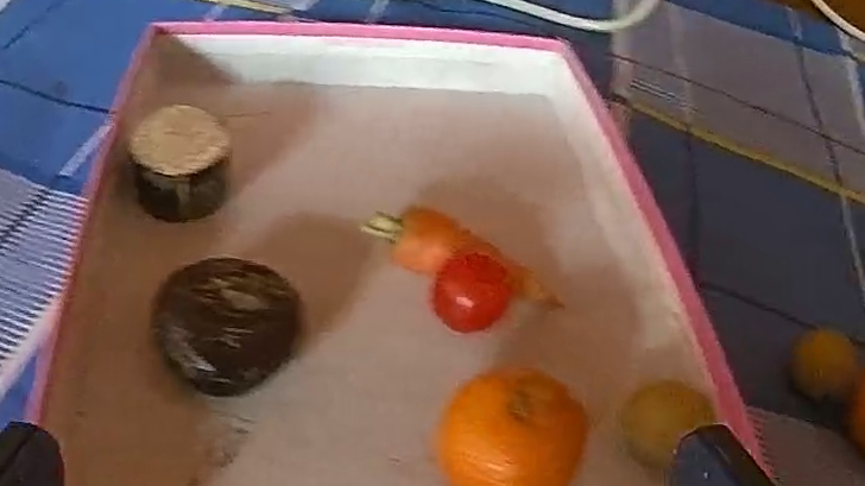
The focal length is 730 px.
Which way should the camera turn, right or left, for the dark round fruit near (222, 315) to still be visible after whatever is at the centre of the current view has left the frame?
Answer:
Left
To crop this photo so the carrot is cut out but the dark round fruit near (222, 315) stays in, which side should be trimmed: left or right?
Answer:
Right
